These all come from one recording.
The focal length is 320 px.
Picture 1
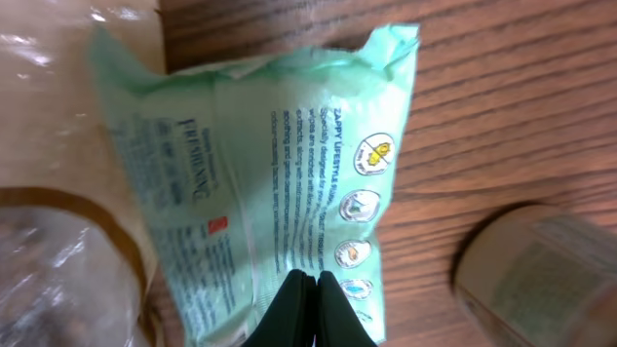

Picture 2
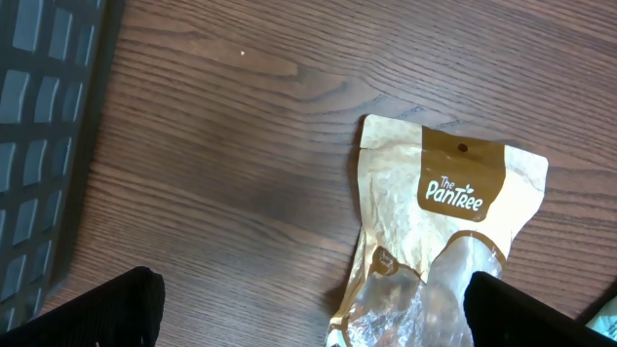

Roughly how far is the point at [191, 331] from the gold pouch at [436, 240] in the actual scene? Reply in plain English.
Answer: That's roughly 0.222m.
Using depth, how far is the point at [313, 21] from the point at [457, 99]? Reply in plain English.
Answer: Around 0.127m.
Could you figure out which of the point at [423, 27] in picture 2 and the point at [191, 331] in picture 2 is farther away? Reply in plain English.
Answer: The point at [191, 331] in picture 2 is further away.
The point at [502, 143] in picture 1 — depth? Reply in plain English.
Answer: Maybe 0.127m.
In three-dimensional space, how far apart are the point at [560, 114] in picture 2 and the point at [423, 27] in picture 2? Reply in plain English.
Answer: Looks like 0.130m.
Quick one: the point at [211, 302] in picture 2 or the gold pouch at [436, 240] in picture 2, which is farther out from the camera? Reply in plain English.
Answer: The point at [211, 302] in picture 2 is more distant.
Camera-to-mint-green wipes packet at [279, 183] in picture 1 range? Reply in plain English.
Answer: I'd say 0.105m.
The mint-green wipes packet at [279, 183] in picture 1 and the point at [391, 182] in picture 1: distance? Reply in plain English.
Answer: approx 0.040m
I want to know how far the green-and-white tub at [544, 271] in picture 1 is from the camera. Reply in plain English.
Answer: The green-and-white tub at [544, 271] in picture 1 sits about 0.109m away.
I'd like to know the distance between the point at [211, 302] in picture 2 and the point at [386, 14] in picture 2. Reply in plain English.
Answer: 0.275m or so.
